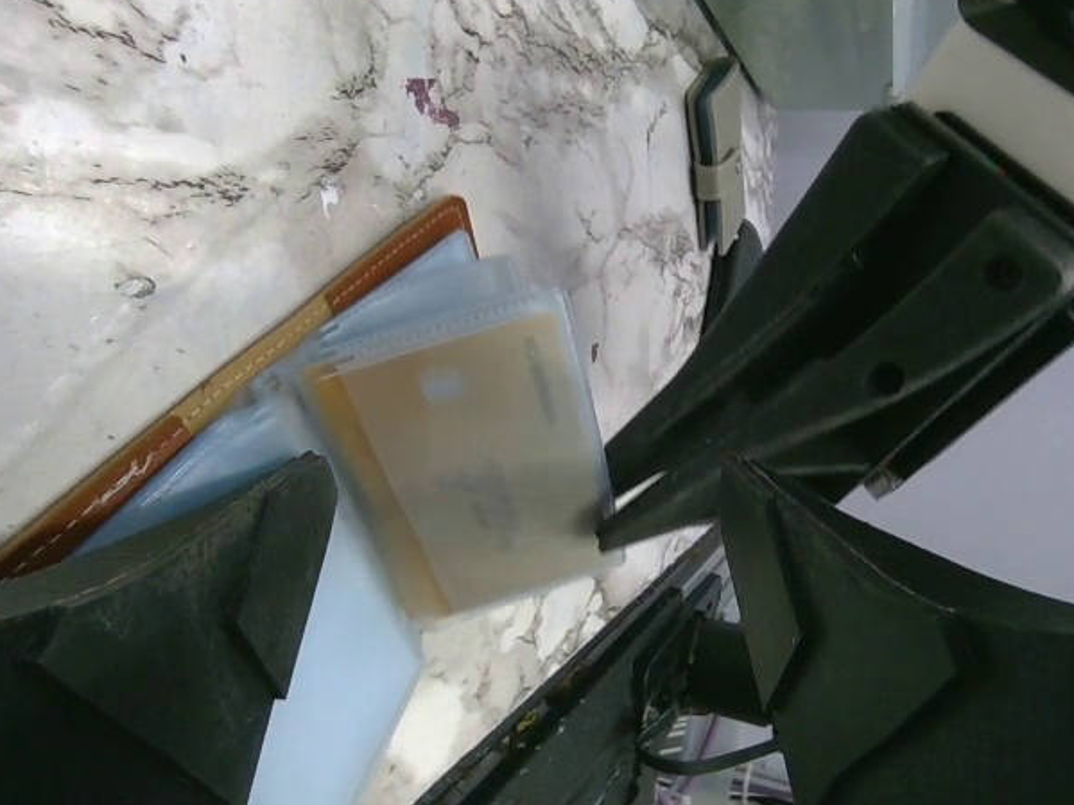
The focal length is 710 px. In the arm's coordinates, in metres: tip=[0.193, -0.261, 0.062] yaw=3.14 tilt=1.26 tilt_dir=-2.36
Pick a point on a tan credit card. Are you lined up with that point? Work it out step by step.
Tan credit card: at (468, 458)
Where the gripper would land if it went straight down: (409, 460)
Offset right in the picture ~ 0.010 m
Offset up in the picture ~ -0.001 m
Picture right, in the arm's axes = (cos(yaw), sin(yaw)) = (cos(3.14), sin(3.14)) = (-1.000, 0.002)
Picture up, in the arm's axes = (-sin(yaw), cos(yaw)) = (-0.002, -1.000)
Move = offset right * picture right + offset up * picture up = 0.010 * (-1.000, 0.002) + (-0.001) * (-0.002, -1.000) = (-0.010, 0.001) m
Target = tip + move = (0.193, -0.261) + (-0.010, 0.001) = (0.183, -0.260) m
Distance to move = sqrt((-0.010)**2 + 0.001**2) = 0.010 m
Lined up (within 0.02 m)? 0.010 < 0.02, so yes
